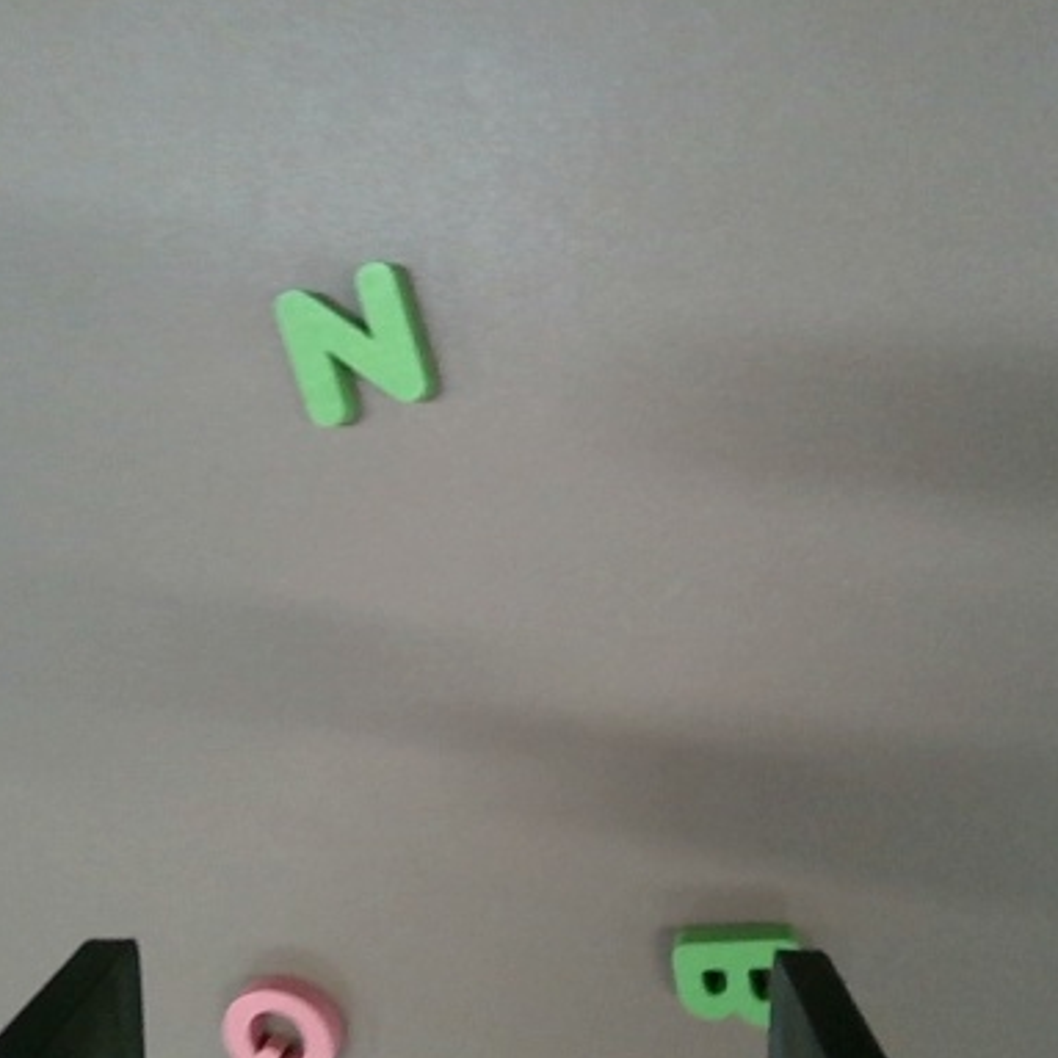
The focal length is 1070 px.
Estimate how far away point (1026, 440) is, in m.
0.226
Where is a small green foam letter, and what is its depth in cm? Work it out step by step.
Position in the image: (385, 349)
Opposite edges: (293, 363), (420, 324)
Span in pixels = √((420 − 293)² + (363 − 324)²) = 133 px
Actual span ≈ 3.1 cm
Distance from the camera = focal length × actual span ÷ span in pixels = 1070 × 3.1 ÷ 133 = 24.9 cm
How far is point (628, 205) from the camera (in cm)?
22.9
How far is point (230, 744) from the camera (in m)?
0.285
